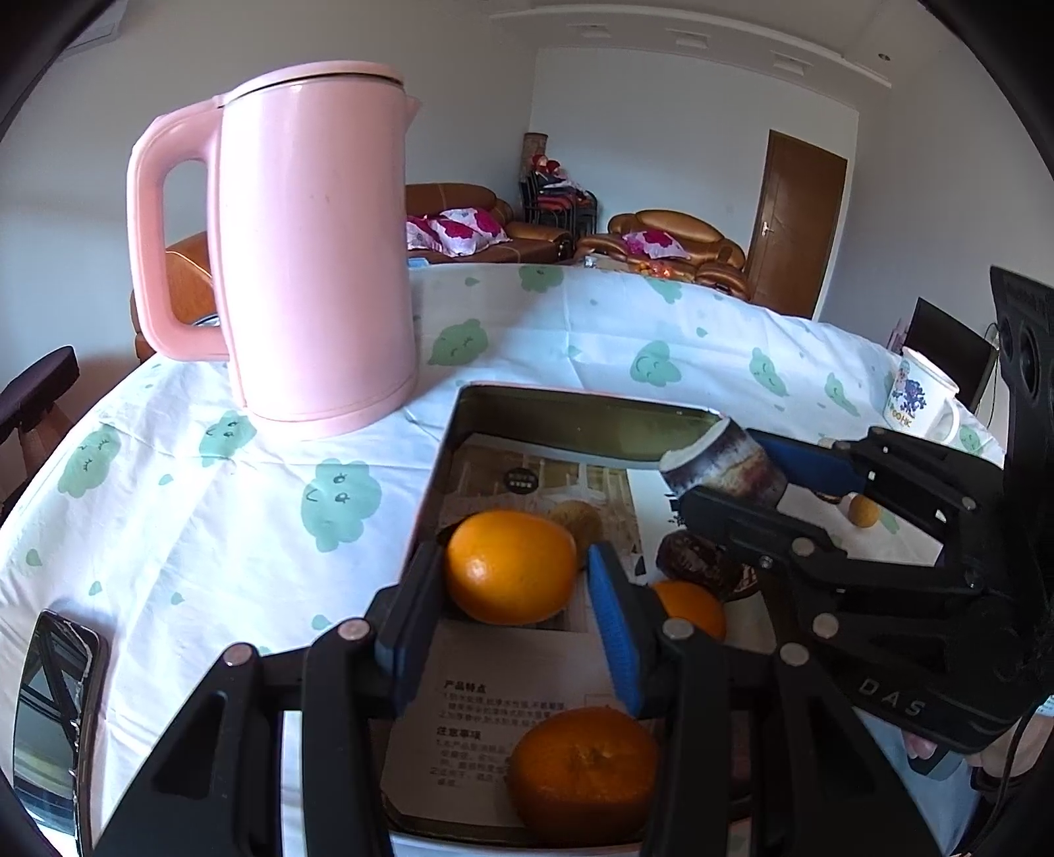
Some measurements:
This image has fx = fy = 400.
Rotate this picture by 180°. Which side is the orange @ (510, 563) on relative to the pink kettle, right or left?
Left.

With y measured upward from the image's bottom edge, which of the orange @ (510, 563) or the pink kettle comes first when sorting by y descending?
The pink kettle.

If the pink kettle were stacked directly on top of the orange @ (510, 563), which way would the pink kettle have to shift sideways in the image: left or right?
Right.

